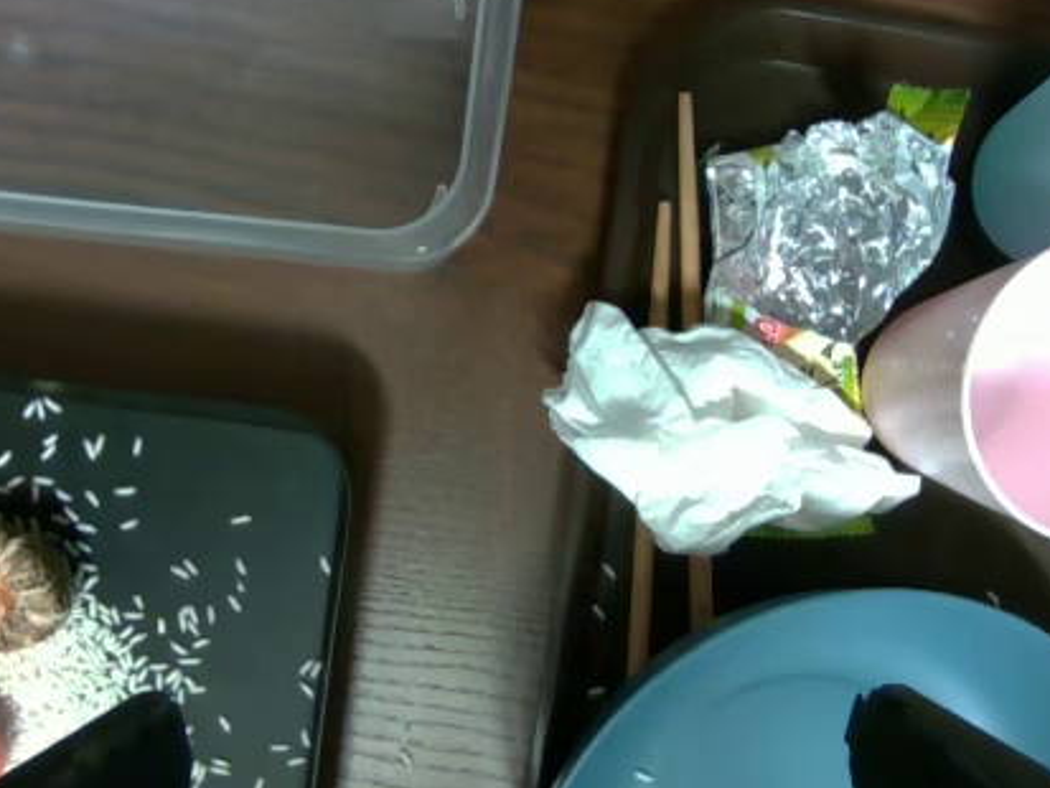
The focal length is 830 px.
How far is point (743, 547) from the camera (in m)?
0.28
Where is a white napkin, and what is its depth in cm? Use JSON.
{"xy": [710, 430], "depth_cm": 24.5}
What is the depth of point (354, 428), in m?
0.28
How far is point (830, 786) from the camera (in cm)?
28.7
